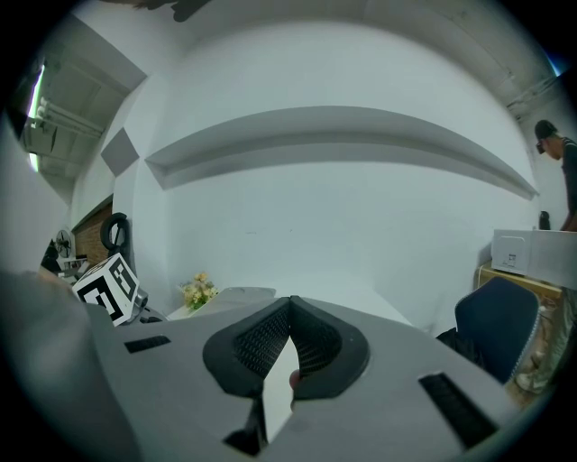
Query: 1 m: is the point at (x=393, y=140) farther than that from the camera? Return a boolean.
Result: false
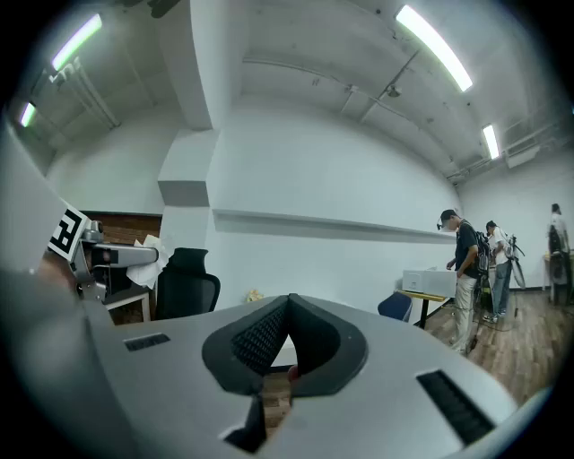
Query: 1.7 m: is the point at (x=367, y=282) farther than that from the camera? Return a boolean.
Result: false
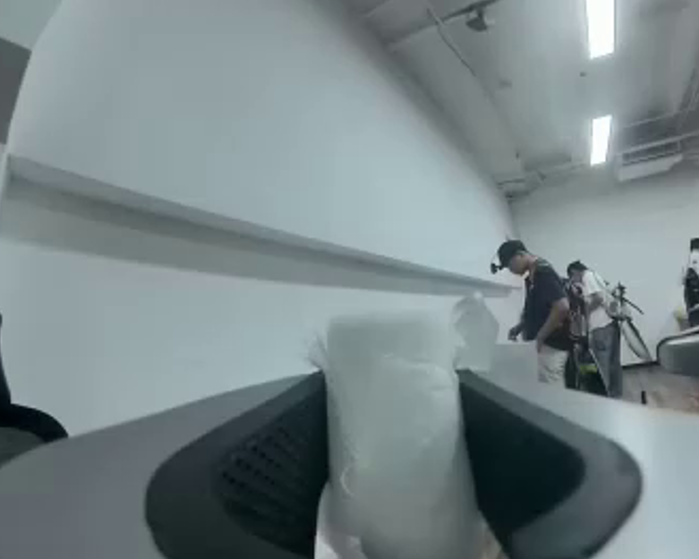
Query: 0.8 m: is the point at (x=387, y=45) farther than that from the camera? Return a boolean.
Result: true
